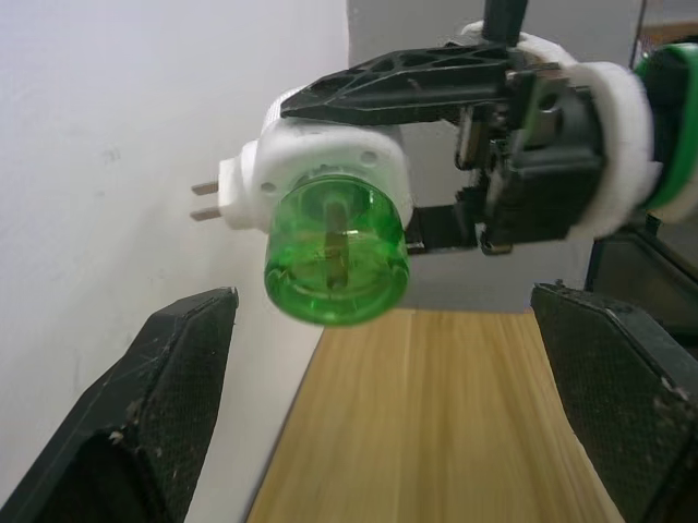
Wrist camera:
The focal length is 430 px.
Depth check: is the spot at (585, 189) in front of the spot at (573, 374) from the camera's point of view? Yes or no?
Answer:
no
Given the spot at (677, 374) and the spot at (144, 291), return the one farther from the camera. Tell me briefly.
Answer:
That's the spot at (144, 291).
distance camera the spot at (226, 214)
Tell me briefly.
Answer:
It's about 149 mm away.
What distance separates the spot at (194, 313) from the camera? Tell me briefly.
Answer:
It's 80 mm away.
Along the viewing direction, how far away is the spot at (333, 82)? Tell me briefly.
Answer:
Its depth is about 125 mm.
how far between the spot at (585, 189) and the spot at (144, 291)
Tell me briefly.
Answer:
That's roughly 178 mm.
